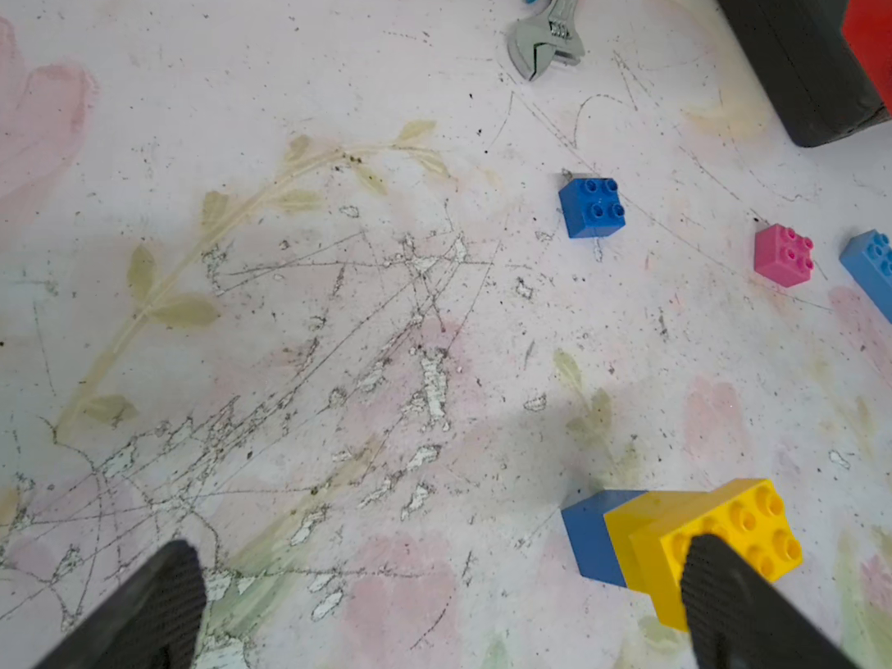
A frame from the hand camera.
Q: To move the pink brick near x=785, y=262 toward the middle of the image, do I slide it right or left?
A: left
Q: To grab the pink brick near x=785, y=262 from the side while staying clear of the blue square brick near x=593, y=211, approach from its left or right side, camera's view?
A: right
